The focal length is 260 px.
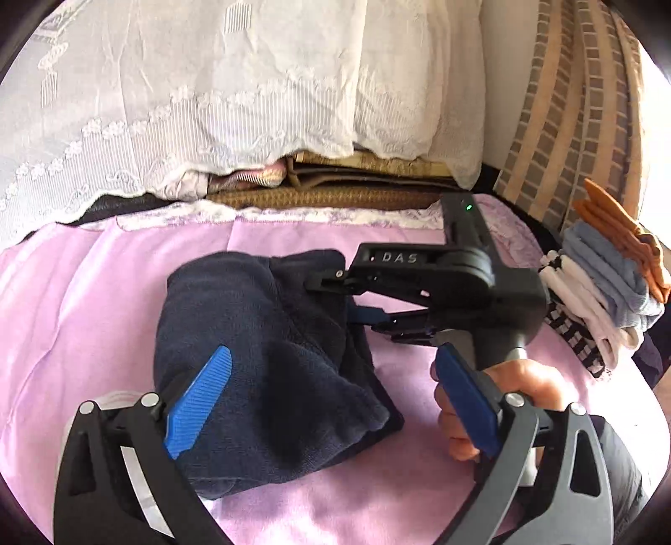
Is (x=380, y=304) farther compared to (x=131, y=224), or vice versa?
(x=131, y=224)

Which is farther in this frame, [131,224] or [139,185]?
[139,185]

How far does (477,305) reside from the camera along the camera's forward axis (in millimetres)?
129

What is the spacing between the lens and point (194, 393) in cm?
7.7

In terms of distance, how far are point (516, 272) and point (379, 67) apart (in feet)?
1.67

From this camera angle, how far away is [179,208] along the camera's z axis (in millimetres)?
404

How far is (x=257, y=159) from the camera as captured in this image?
1.463 ft

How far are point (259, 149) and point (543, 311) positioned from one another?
490 mm

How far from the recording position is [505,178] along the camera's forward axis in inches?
20.79

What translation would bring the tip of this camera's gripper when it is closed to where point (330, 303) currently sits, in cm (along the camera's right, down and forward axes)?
(-0.2, -1.3, 7.8)

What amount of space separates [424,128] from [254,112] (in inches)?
15.53

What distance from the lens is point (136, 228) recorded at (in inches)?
12.79

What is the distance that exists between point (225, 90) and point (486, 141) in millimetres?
703

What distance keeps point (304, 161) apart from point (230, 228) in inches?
9.94

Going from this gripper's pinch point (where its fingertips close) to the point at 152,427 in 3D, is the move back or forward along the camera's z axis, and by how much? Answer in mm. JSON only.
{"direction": "back", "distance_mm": 79}

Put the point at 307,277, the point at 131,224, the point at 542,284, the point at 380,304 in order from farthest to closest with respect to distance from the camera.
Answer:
the point at 131,224 → the point at 380,304 → the point at 307,277 → the point at 542,284

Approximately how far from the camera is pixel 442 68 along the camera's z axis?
450mm

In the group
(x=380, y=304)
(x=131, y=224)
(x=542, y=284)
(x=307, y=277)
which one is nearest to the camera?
(x=542, y=284)

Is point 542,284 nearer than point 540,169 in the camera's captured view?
Yes

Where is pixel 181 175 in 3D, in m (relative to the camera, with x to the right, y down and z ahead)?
(-0.304, -0.201, 0.421)

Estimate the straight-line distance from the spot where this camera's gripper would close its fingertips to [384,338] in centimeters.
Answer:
13.2

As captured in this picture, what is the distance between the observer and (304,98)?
1.302ft

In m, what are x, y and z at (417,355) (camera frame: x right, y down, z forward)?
(0.084, 0.078, 0.237)

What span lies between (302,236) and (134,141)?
41.0 centimetres

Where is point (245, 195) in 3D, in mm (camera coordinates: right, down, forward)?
(-177, -163, 482)

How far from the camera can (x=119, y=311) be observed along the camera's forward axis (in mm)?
219

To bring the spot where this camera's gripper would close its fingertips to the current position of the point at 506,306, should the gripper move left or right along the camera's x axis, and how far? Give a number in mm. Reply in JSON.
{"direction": "right", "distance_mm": 95}
